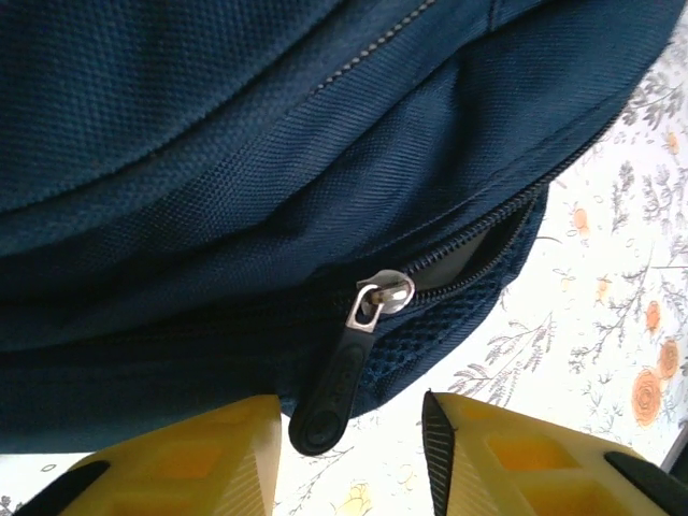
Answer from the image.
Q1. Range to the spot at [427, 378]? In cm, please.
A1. 18.4cm

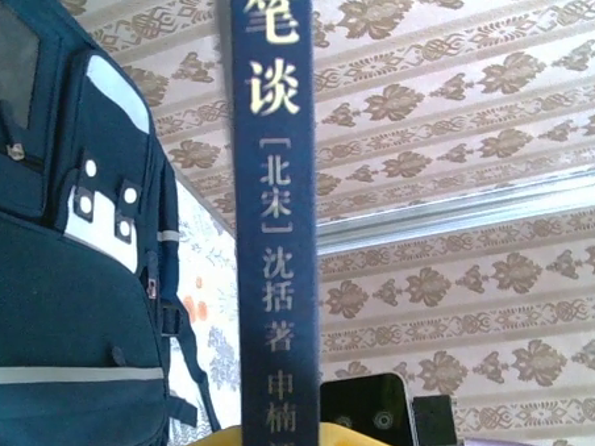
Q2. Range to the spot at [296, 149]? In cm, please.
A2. 5.5cm

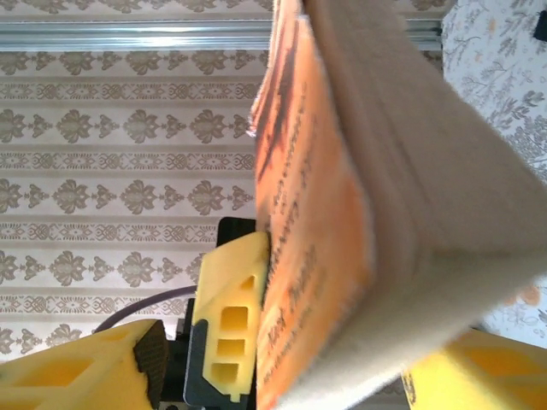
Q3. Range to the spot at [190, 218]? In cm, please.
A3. 65.0cm

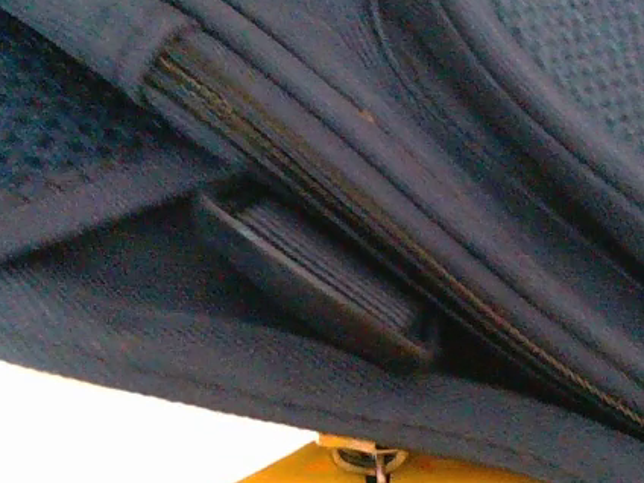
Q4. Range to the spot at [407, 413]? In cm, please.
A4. 7.5cm

